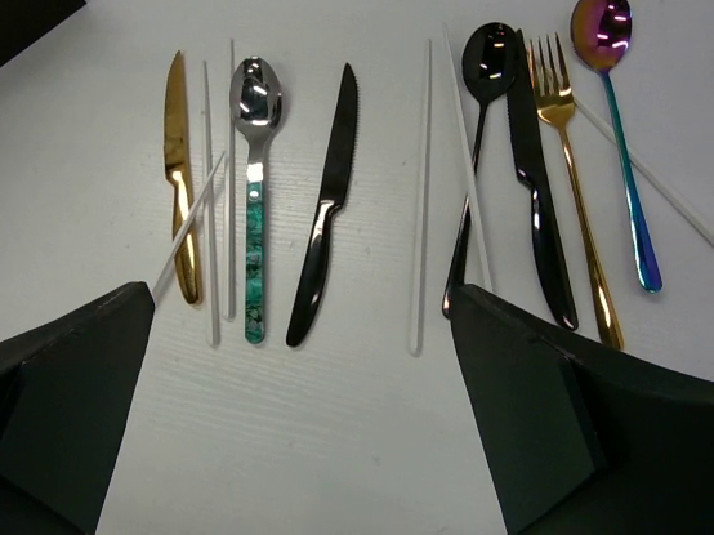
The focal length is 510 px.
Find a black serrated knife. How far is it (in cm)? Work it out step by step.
Position in the image: (346, 121)
Edges: (299, 345), (356, 82)
Span in the image = sqrt((356 - 299)**2 + (345 - 82)**2) = 269 px
Real span ~ 19.7 cm
Depth = focal length * real span / span in the image = 510 * 19.7 / 269 = 37.3 cm
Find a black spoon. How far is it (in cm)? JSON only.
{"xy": [489, 57], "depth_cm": 34.8}
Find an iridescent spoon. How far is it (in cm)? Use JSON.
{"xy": [601, 19], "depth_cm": 33.6}
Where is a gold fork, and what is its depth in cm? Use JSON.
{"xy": [552, 93], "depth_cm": 34.6}
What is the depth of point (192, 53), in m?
0.428
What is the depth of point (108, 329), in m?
0.119
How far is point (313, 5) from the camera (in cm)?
41.5
